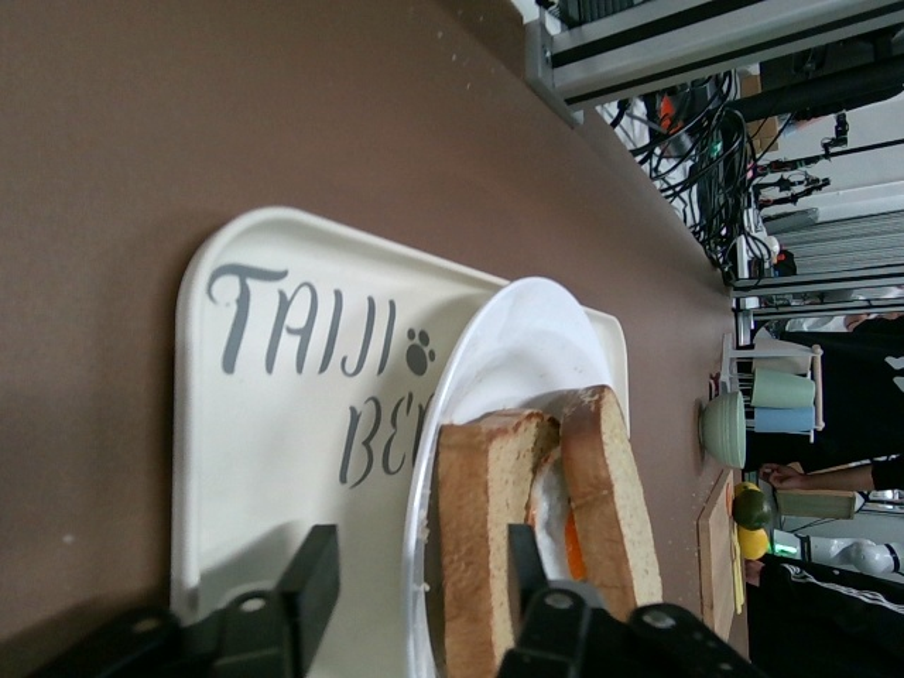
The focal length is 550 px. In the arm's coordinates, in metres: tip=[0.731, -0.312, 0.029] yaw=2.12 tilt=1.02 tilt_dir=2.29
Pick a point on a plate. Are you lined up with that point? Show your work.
Plate: at (528, 346)
Going straight down, the gripper lands at: (420, 551)
Offset right in the image ≈ 0.113 m
Offset up in the image ≈ 0.067 m
Image right, in the arm's axes = (cos(yaw), sin(yaw)) = (cos(2.12), sin(2.12)) = (-0.522, 0.853)
Image up, in the arm's axes = (-sin(yaw), cos(yaw)) = (-0.853, -0.522)
Move = offset right · image right + offset up · image up = 0.113 · (-0.522, 0.853) + 0.067 · (-0.853, -0.522) = (-0.116, 0.061) m
Goal = tip + move = (0.731, -0.312) + (-0.116, 0.061) = (0.615, -0.251) m
Distance to move = √((-0.116)² + 0.061²) = 0.131 m
Lined up (within 0.02 m)? 0.131 ≥ 0.02, so no
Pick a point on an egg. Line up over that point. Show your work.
Egg: at (551, 516)
Going straight down, the gripper lands at: (420, 551)
Offset right in the image ≈ 0.099 m
Offset up in the image ≈ -0.011 m, after correcting for the viewing angle (in raw pixels, the point is above the landing spot)
Image right, in the arm's axes = (cos(yaw), sin(yaw)) = (cos(2.12), sin(2.12)) = (-0.522, 0.853)
Image up, in the arm's axes = (-sin(yaw), cos(yaw)) = (-0.853, -0.522)
Move = offset right · image right + offset up · image up = 0.099 · (-0.522, 0.853) + (-0.011) · (-0.853, -0.522) = (-0.042, 0.090) m
Goal = tip + move = (0.731, -0.312) + (-0.042, 0.090) = (0.689, -0.222) m
Distance to move = √((-0.042)² + 0.090²) = 0.099 m
Lined up before moving (within 0.02 m)? 0.099 ≥ 0.02, so no
